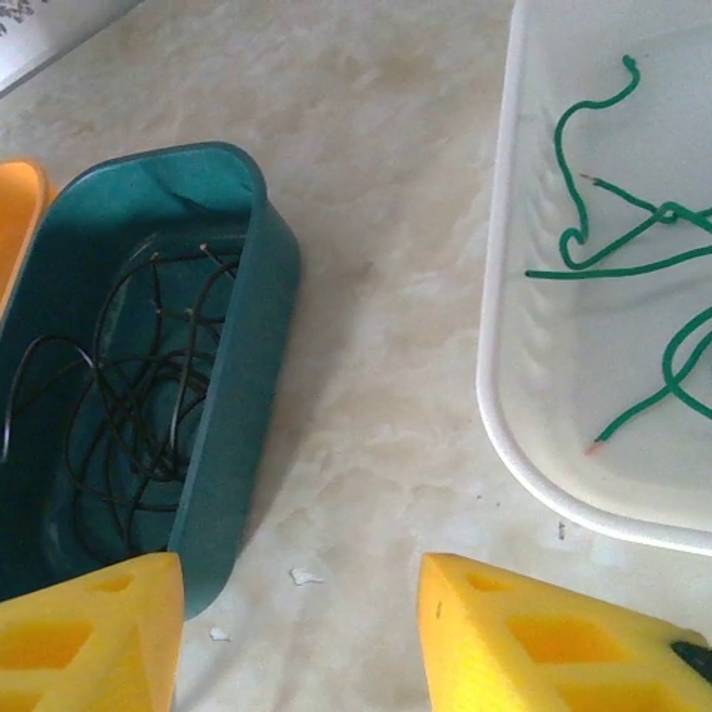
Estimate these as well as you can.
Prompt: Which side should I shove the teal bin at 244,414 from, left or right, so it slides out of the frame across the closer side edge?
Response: Right

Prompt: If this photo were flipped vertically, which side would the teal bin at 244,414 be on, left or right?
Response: Left

